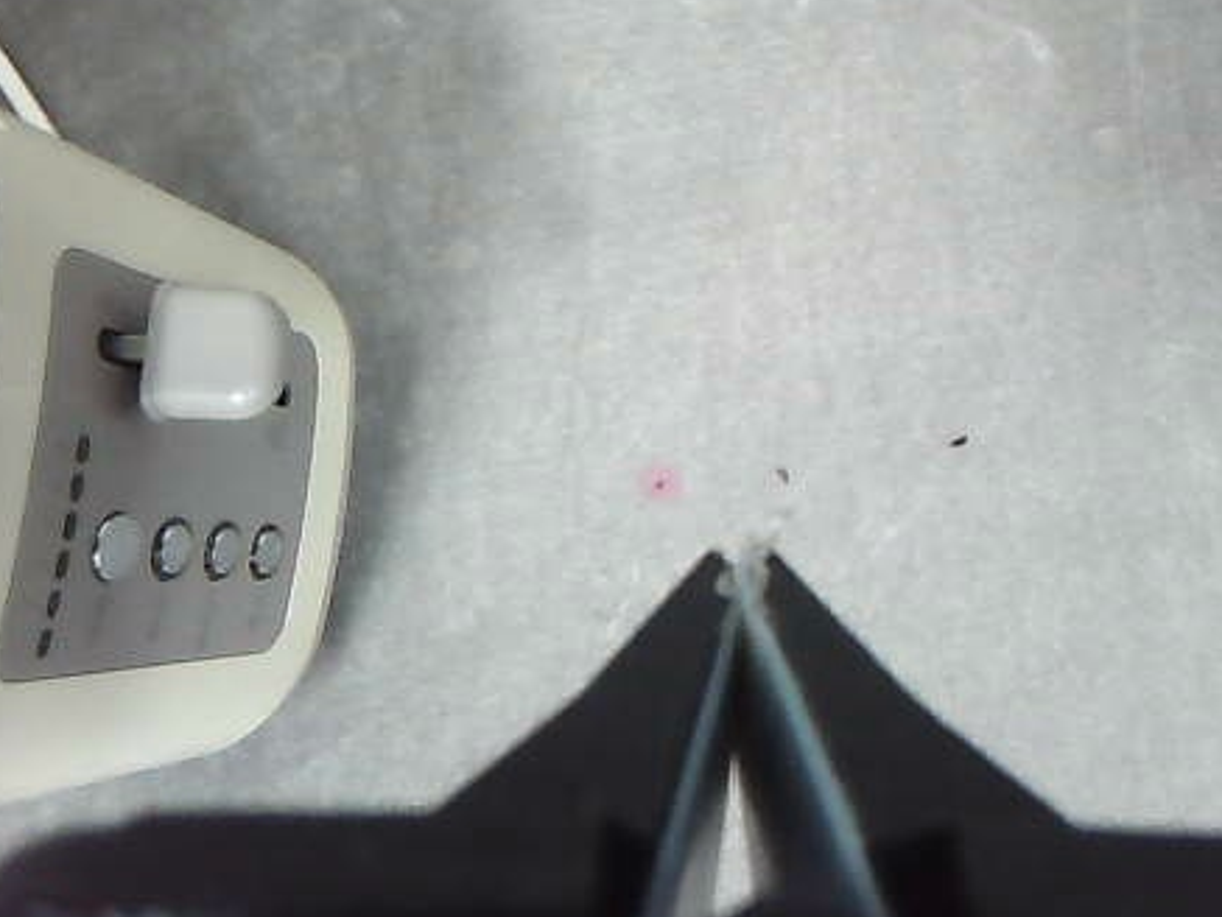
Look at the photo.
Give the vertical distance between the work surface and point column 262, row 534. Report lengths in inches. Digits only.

2.7

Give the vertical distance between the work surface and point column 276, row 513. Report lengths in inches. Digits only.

2.4

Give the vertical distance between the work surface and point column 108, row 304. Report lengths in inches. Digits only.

5.5

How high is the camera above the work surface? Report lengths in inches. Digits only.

14.9

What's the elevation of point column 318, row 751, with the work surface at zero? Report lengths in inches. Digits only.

0.0

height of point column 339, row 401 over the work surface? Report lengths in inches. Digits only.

1.3

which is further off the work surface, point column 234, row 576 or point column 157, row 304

point column 157, row 304

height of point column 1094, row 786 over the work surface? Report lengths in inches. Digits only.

0.0

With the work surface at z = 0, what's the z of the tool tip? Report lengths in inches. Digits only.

9.5

